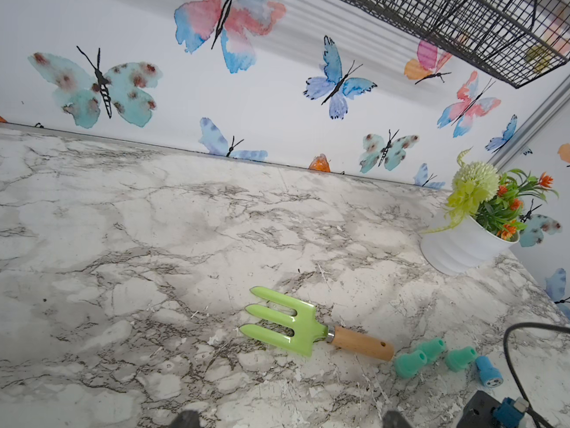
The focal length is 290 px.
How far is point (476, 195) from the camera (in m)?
0.433
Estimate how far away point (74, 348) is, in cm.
26.5
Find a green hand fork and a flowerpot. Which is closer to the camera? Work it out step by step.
Green hand fork: at (310, 331), depth: about 36.0 cm
Flowerpot: at (464, 246), depth: about 49.3 cm
Compare the depths: 36.0 < 49.3
Answer: green hand fork
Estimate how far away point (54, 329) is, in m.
0.267
